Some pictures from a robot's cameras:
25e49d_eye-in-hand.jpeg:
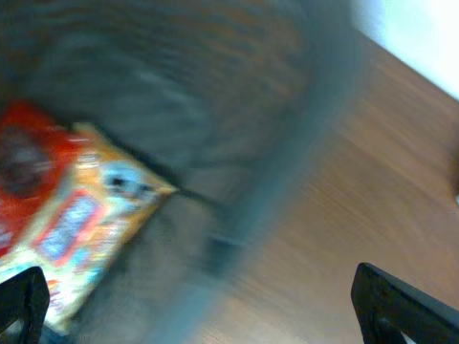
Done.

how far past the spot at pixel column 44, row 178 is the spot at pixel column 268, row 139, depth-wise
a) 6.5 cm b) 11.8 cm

b

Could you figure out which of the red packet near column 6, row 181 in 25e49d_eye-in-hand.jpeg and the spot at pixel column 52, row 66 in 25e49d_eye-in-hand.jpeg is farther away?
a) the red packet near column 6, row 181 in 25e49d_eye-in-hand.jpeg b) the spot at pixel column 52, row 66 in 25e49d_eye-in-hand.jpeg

b

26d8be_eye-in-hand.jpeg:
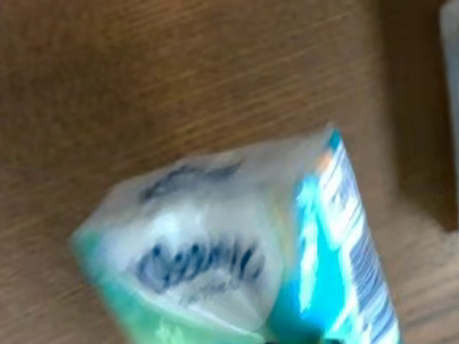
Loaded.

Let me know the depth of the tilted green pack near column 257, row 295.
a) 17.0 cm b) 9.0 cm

b

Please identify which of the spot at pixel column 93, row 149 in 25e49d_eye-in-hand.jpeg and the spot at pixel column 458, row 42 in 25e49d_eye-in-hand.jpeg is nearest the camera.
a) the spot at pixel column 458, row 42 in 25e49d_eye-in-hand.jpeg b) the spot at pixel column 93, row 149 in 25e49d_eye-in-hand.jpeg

b

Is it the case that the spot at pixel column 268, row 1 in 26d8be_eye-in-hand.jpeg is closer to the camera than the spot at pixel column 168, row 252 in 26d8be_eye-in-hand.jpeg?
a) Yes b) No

b

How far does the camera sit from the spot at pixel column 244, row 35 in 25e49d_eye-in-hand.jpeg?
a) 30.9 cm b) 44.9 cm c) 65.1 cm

b

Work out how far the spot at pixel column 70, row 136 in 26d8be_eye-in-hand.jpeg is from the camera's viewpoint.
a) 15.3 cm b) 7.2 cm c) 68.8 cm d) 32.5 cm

a

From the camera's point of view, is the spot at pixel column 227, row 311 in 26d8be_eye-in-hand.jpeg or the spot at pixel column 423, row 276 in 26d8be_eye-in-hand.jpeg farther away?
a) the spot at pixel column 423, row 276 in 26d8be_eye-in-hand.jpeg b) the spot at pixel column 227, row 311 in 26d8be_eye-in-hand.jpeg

a

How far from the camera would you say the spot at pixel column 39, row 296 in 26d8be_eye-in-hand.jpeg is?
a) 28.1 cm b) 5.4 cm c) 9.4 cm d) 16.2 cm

d

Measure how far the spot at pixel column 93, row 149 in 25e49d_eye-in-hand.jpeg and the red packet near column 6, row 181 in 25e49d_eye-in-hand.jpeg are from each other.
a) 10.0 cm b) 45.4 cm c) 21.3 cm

a

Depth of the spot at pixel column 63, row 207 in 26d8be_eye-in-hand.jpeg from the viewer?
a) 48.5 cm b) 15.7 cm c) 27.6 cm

b

